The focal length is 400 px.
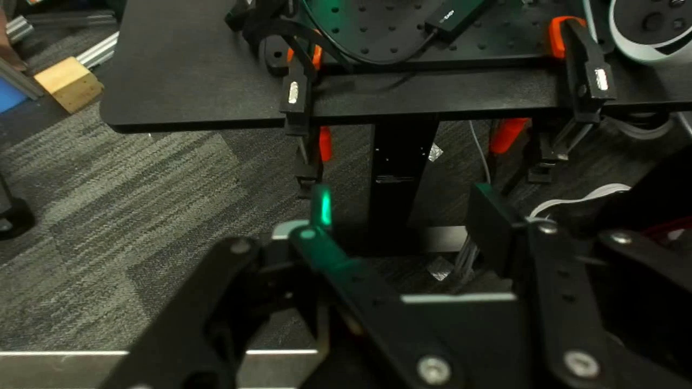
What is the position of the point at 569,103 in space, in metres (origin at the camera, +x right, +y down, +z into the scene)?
(0.209, -0.088, 0.373)

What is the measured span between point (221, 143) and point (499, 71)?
1188mm

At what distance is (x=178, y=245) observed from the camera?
1243 mm

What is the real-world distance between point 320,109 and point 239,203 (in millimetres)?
977

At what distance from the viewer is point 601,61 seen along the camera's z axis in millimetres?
347

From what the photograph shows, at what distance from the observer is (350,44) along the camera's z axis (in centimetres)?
39.5

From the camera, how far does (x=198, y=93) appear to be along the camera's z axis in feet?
1.32

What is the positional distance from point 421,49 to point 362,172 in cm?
93.0

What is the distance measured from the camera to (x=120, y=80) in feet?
1.37

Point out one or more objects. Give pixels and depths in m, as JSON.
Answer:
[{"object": "black table", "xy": [200, 71], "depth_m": 0.416}]

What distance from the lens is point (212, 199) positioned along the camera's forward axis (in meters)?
1.31

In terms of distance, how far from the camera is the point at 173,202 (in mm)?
1319

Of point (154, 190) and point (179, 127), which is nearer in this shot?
point (179, 127)

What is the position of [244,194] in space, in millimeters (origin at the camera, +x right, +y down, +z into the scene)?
(-340, -6, 1315)

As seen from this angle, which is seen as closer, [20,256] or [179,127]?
[179,127]

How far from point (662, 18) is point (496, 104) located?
15.1 cm

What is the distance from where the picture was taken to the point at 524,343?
7.9cm
